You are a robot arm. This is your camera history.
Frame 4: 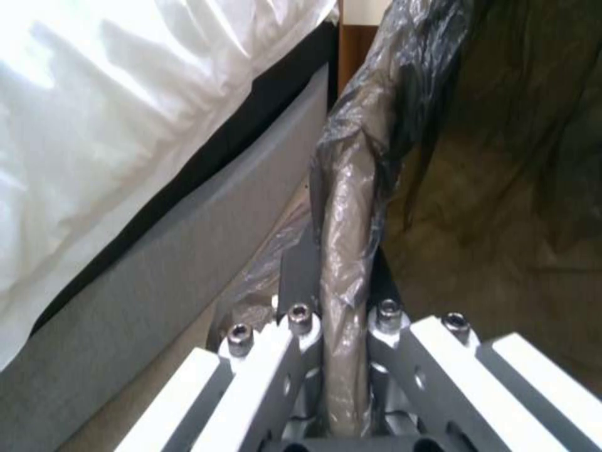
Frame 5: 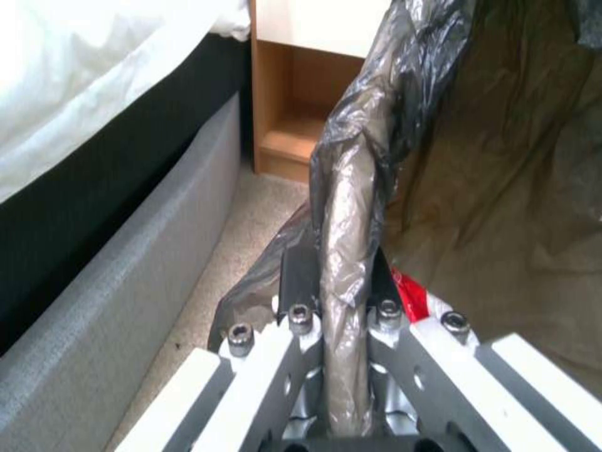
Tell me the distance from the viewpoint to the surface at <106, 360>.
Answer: 420mm
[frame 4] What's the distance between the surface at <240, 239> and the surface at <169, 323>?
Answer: 215mm
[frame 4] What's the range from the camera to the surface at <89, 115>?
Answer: 346mm
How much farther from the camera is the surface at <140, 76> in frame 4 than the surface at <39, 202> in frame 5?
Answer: 70mm
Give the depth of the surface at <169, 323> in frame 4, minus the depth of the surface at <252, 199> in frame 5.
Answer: -190mm
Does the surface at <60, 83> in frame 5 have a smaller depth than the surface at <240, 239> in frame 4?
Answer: yes
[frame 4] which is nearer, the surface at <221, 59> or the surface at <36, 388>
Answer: the surface at <36, 388>
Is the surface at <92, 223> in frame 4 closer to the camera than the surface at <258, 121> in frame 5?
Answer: yes
